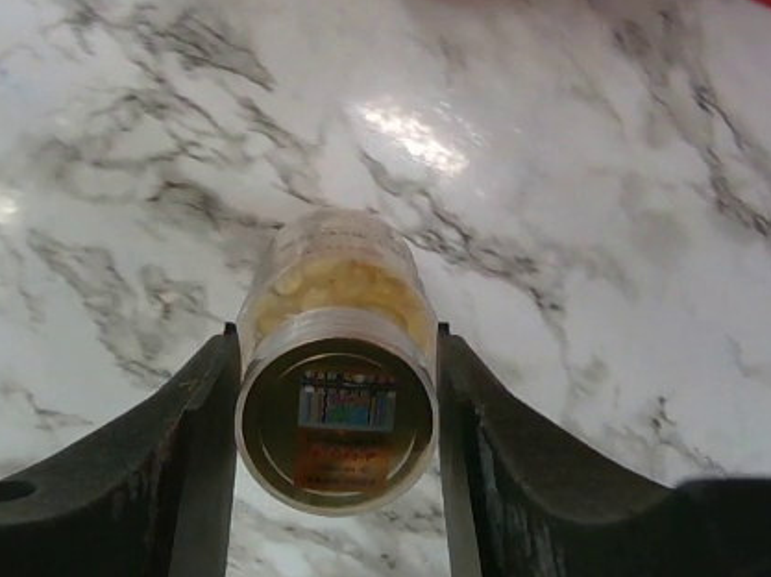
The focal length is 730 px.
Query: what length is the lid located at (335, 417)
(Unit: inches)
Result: Probably 1.6 in.
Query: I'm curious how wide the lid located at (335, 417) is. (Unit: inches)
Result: Maybe 1.1 in.
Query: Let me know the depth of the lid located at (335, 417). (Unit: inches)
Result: I'd say 5.4 in.
